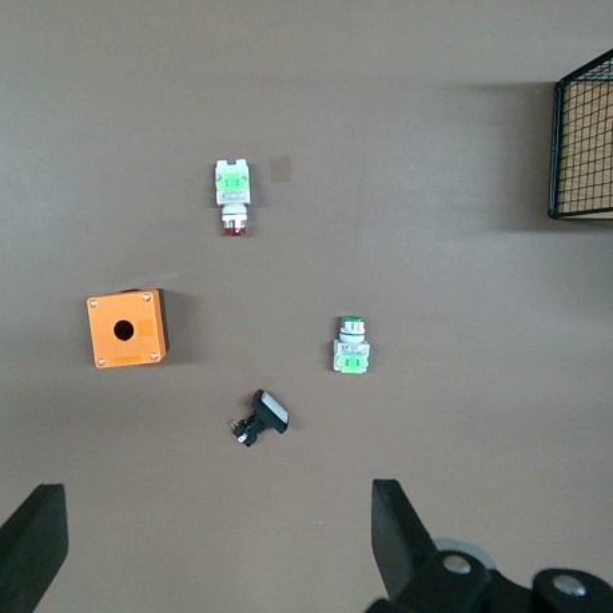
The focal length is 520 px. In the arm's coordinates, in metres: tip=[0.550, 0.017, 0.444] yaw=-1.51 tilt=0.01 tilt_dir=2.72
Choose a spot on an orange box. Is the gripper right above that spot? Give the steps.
Orange box: at (127, 319)
Where the gripper would land: (249, 312)
Error right in the picture ≈ -0.129 m
Error up in the picture ≈ 0.003 m
Picture right, in the arm's axes = (cos(yaw), sin(yaw)) = (cos(-1.51), sin(-1.51)) = (0.061, -0.998)
Picture up, in the arm's axes = (-sin(yaw), cos(yaw)) = (0.998, 0.061)
Move = error right · picture right + error up · picture up = -0.129 · (0.061, -0.998) + 0.003 · (0.998, 0.061) = (-0.005, 0.129) m
New position = tip + move = (0.550, 0.017) + (-0.005, 0.129) = (0.545, 0.146) m
Length of the move = √((-0.005)² + 0.129²) = 0.129 m
Lined up (within 0.02 m)? 0.129 ≥ 0.02, so no
